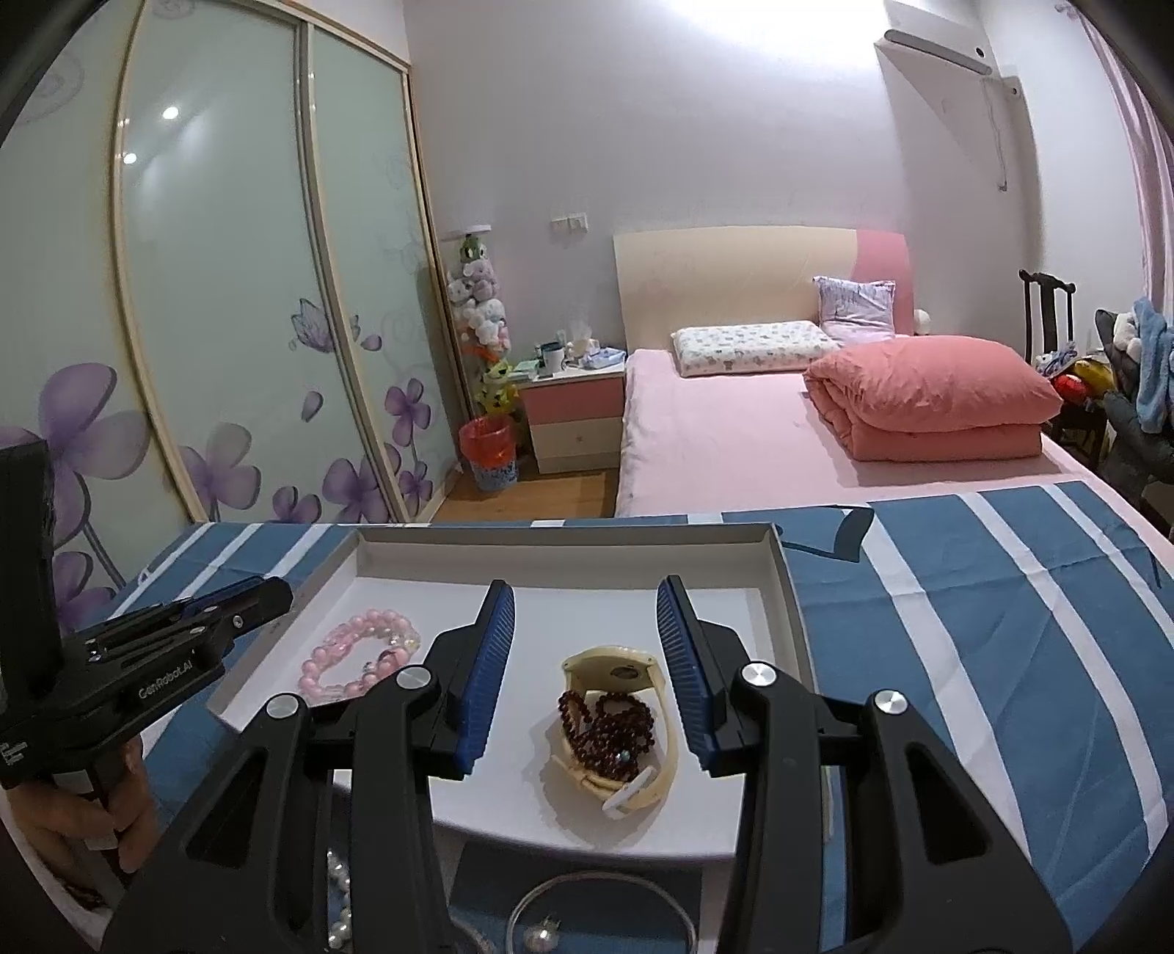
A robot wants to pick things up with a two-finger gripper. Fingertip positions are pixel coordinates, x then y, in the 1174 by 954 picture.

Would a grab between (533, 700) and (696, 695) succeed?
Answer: Yes

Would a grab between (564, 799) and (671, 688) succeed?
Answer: Yes

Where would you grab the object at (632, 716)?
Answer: [[538, 747], [701, 746]]

